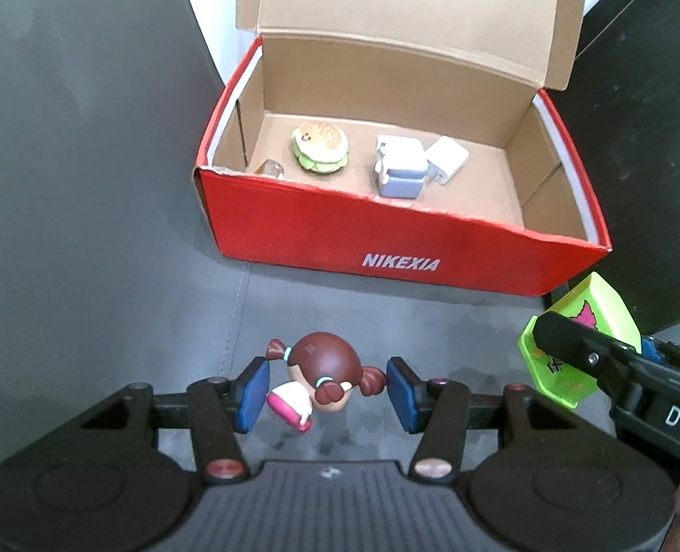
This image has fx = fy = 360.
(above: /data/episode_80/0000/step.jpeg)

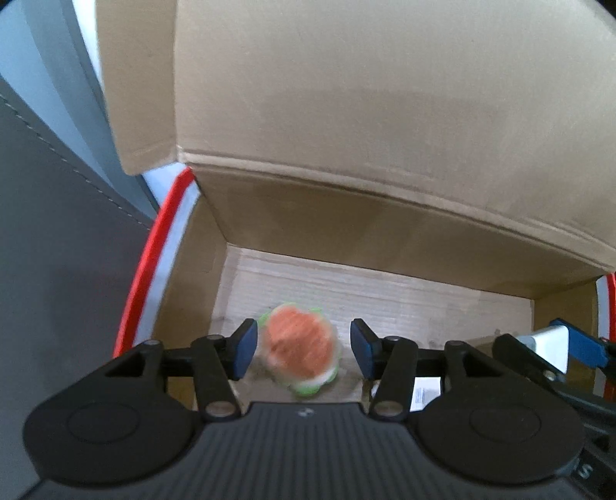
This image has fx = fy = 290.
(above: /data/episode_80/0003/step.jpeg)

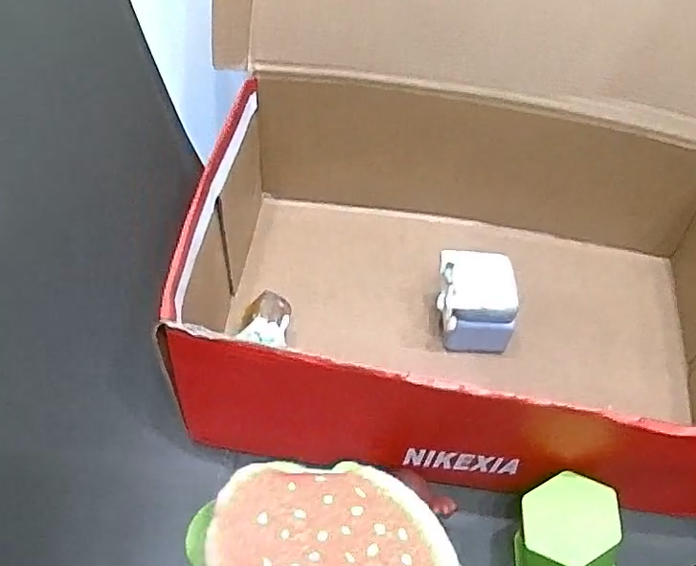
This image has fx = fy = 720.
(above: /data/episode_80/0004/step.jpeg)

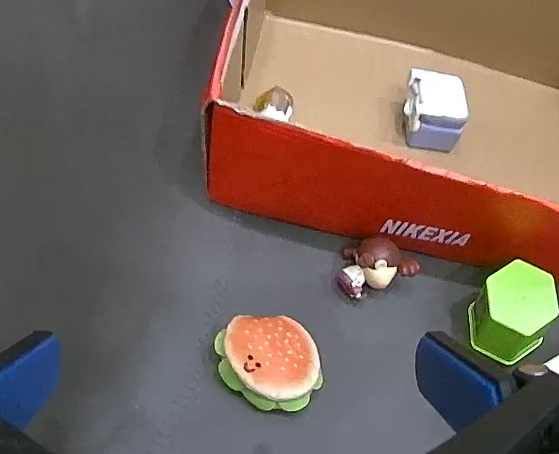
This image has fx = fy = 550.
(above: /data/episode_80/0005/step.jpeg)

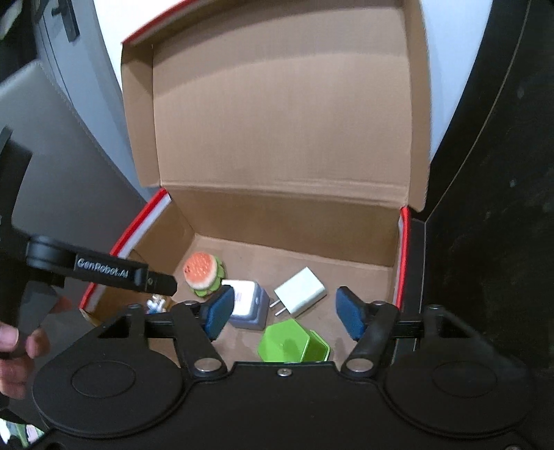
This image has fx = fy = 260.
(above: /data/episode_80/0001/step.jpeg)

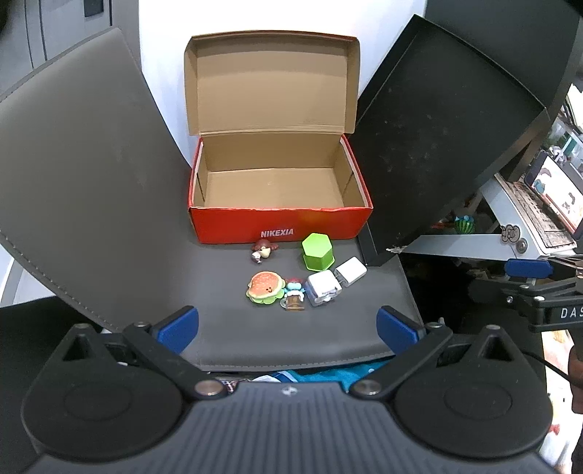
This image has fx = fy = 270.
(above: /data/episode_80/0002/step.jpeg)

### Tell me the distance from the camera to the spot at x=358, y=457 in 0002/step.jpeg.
About 1.4in.

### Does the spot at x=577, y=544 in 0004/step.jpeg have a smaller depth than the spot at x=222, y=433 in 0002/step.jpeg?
No.

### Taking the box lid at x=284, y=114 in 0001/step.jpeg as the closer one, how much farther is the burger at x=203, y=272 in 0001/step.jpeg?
About 3.4in.

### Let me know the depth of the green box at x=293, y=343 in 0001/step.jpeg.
About 7.8in.

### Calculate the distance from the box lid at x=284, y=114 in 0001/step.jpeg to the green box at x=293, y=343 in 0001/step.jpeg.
About 7.6in.

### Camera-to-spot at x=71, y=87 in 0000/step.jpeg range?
About 5.0in.

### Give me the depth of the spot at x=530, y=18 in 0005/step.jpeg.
About 15.3in.

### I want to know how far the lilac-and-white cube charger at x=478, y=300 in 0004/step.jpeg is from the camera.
About 15.3in.

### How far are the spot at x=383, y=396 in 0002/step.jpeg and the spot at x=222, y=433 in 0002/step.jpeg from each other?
About 1.5in.

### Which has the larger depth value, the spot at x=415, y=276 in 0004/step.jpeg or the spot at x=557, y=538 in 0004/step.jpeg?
The spot at x=415, y=276 in 0004/step.jpeg.

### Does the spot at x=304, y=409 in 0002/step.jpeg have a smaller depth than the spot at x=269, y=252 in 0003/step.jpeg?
Yes.

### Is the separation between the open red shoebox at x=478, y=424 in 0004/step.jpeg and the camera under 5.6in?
No.

